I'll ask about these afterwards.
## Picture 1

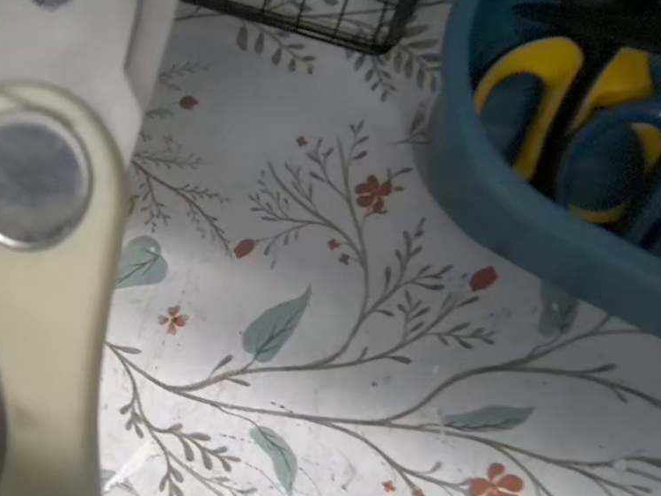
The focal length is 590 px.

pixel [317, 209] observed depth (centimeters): 24
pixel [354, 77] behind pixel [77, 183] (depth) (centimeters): 19
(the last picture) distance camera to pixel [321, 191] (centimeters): 24
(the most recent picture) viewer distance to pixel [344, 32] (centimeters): 25
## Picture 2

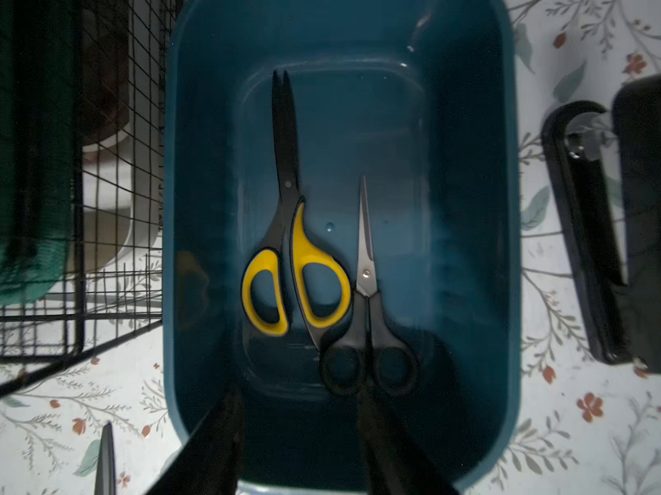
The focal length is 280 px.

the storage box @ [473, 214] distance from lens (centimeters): 16
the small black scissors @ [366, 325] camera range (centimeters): 19
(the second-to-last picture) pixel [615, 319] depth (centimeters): 24
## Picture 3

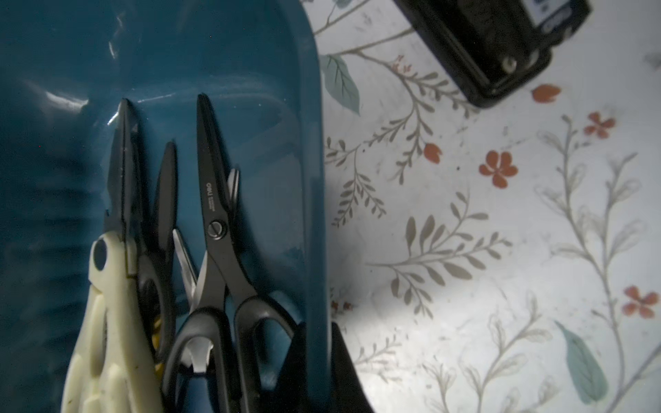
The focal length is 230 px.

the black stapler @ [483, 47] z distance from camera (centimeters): 10
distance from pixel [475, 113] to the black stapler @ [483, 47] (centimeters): 3
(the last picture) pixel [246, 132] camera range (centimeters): 13
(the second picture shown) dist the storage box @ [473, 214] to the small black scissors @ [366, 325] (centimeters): 9
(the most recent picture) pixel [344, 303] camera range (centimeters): 13
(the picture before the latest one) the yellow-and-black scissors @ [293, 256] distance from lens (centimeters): 19
